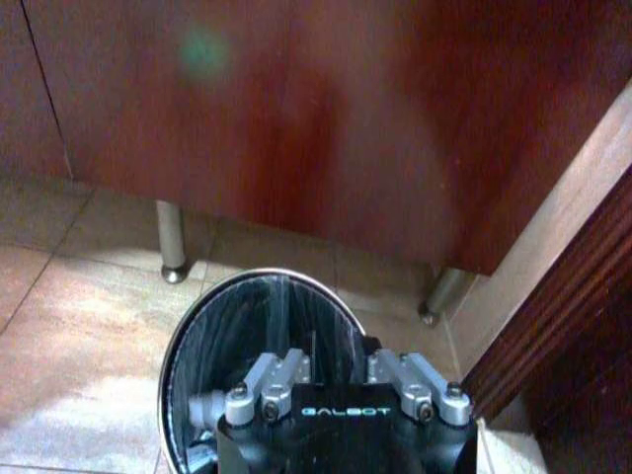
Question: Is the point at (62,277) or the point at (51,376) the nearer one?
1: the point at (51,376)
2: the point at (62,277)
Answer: 1

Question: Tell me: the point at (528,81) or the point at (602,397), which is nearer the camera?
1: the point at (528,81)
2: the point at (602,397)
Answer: 1

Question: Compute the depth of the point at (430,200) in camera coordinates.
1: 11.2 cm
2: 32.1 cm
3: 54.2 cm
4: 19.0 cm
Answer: 3

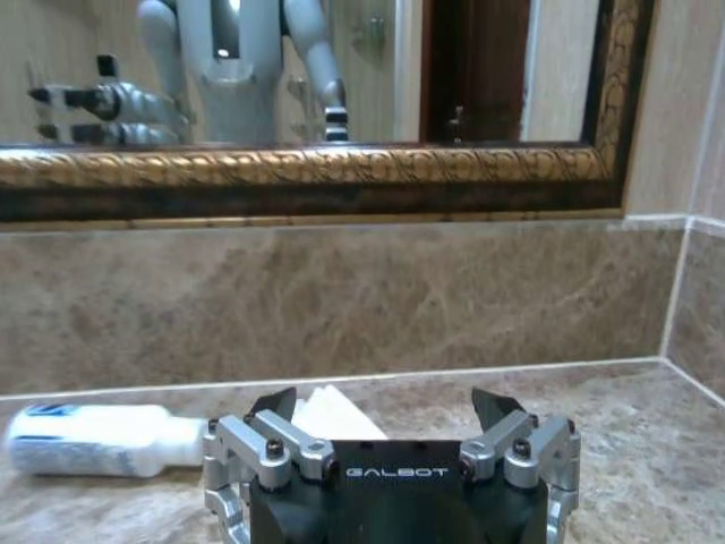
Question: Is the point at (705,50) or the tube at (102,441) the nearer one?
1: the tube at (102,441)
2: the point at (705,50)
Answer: 1

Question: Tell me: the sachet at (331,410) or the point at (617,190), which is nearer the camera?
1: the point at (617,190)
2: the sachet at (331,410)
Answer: 2

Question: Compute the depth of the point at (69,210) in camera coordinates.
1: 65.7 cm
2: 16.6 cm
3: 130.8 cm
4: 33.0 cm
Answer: 4

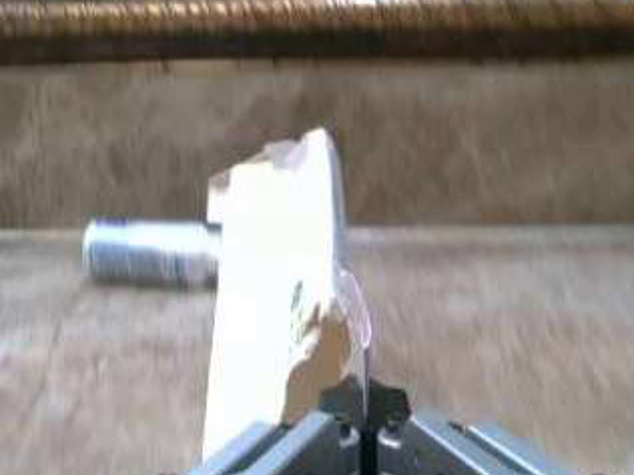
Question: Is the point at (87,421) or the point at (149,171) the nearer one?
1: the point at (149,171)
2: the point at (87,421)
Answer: 2

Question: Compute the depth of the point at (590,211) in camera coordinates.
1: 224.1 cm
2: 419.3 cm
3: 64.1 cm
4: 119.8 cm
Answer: 3

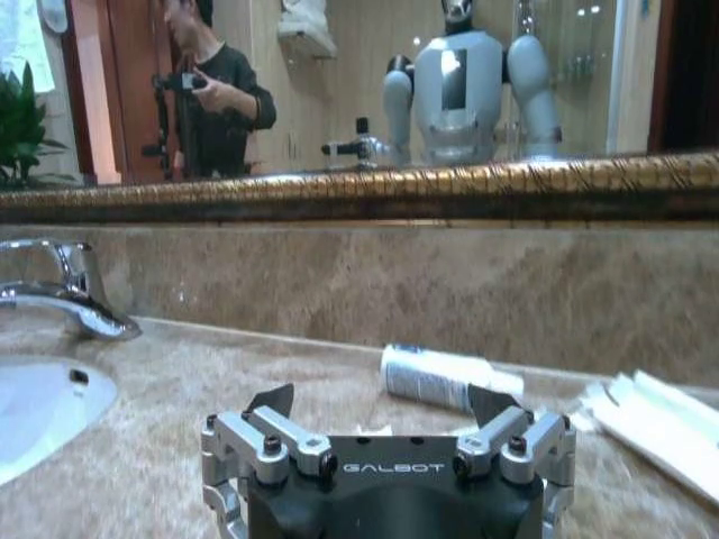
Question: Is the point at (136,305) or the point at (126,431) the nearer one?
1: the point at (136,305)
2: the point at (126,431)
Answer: 2

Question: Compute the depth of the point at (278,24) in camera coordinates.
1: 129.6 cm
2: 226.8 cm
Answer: 2

